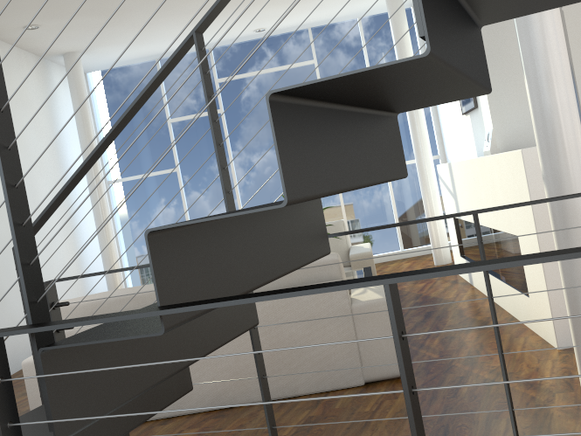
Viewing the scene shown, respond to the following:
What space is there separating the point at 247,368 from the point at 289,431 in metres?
0.50

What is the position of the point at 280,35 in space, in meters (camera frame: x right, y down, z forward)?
(-0.10, -1.81, 7.66)

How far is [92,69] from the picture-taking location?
25.0 ft

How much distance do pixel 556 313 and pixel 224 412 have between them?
56.4 inches

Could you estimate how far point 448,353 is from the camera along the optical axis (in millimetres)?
3510

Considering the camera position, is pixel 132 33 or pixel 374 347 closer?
pixel 374 347

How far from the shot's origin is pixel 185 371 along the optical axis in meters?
2.25

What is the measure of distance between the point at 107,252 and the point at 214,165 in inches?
60.0

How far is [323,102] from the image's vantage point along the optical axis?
54.2 inches

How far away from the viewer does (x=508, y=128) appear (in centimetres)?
511

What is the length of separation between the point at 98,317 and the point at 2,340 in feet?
0.72

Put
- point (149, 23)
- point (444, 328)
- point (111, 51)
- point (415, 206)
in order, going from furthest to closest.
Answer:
point (415, 206) → point (111, 51) → point (149, 23) → point (444, 328)

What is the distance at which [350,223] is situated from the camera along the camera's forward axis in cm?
770

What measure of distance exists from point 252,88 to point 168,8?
6.29ft

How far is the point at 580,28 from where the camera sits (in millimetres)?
4909

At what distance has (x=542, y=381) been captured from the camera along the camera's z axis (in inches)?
112

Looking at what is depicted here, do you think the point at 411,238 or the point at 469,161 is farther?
the point at 411,238

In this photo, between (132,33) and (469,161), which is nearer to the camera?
(469,161)

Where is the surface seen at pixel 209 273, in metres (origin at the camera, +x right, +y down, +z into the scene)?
(-0.15, 0.10, 1.40)

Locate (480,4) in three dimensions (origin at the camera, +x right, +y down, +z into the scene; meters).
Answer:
(0.40, -0.45, 1.63)

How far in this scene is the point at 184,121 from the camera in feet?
25.5

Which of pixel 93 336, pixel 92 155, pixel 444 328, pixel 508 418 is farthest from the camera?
pixel 444 328

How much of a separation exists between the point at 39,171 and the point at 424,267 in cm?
329
